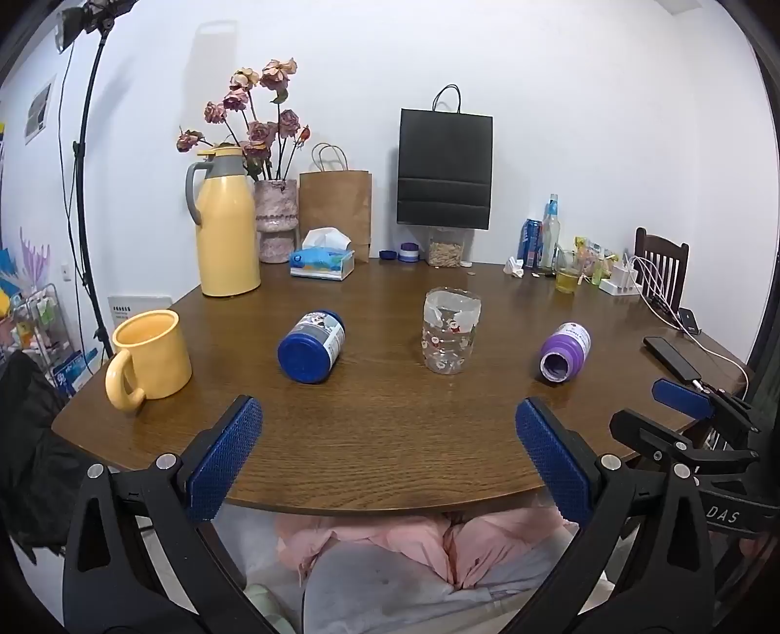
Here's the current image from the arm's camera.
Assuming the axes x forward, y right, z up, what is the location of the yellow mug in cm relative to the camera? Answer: (24.9, -25.4, -5.4)
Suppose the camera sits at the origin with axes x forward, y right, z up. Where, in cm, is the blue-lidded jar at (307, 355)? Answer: (31.2, -8.5, -4.8)
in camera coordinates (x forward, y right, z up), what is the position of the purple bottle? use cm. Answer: (31.5, 21.5, -5.2)
